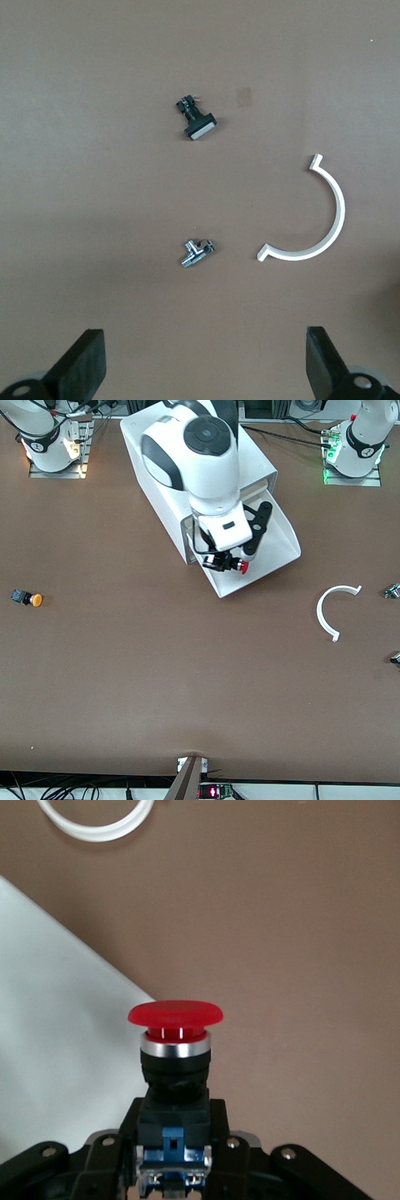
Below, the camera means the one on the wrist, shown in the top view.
Question: Not the pixel distance, the real one: how far is point <142, 197> from the white curved strip at pixel <340, 213>?
Answer: 0.322 m.

Question: Estimate the distance that separates point <4, 137> and point <385, 398>.
Answer: 0.634 m.

Question: What depth would a depth sensor at the camera report for the white curved strip at pixel <340, 213>?
Answer: 0.526 m.

Question: For this image, determine the depth of point <4, 137>.
Answer: 0.583 m.

Question: I need the actual distance from point <40, 390> to point <350, 373>, not the on-screen one.
Answer: 0.099 m.

Question: Work out how far point <380, 152> is from point <41, 239>.
Answer: 0.580 m.

Question: If you measured from the camera, would point <41, 239> or point <385, 398> be closer?
Answer: Point <385, 398>.

